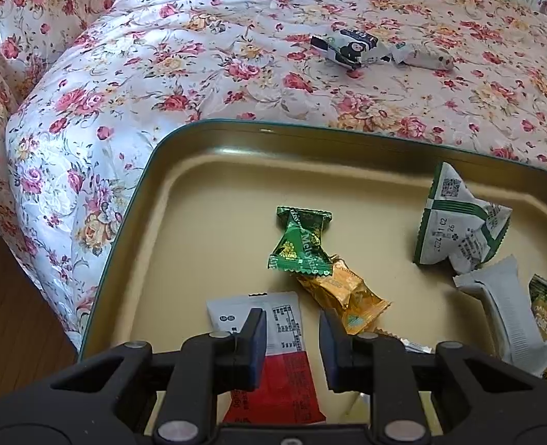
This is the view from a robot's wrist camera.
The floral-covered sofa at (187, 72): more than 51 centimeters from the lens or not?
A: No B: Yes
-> A: No
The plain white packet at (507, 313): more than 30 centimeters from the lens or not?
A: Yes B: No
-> B: No
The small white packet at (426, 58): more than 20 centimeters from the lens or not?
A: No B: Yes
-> B: Yes
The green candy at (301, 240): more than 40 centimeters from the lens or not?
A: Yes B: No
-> B: No
